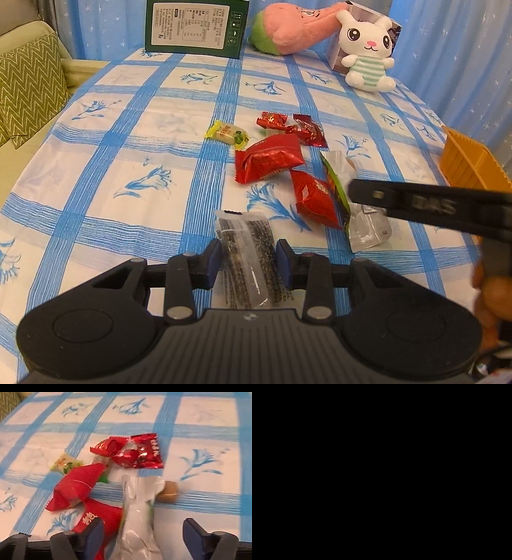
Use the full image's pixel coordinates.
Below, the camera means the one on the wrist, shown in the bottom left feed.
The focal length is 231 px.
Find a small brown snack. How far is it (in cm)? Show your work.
Position in the image: (169, 494)
Edges: (164, 502), (176, 482)
Apparent size = √((176 − 164)² + (502 − 482)²) = 23 px
Actual size ≈ 2.4 cm
Distance from the camera = focal length × actual size / apparent size = 231 × 2.4 / 23 = 24.1 cm
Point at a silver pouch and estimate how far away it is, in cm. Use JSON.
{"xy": [139, 532], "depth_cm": 18.6}
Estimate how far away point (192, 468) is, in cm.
25.9
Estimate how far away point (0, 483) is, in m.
0.298
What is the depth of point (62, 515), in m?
0.241
